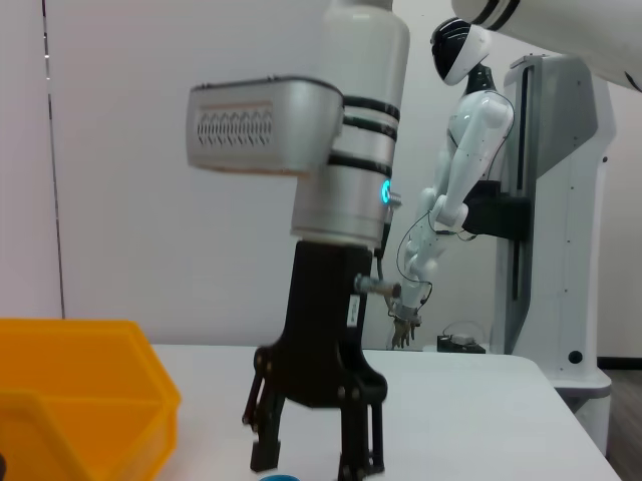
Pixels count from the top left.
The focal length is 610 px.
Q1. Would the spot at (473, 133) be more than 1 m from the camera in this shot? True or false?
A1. True

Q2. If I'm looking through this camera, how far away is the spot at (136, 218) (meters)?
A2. About 0.802 m

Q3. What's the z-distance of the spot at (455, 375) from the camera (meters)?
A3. About 0.677 m

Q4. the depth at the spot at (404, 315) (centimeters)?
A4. About 198.5 cm

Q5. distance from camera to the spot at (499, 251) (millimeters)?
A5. About 2126 mm

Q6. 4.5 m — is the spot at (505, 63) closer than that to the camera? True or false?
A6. True

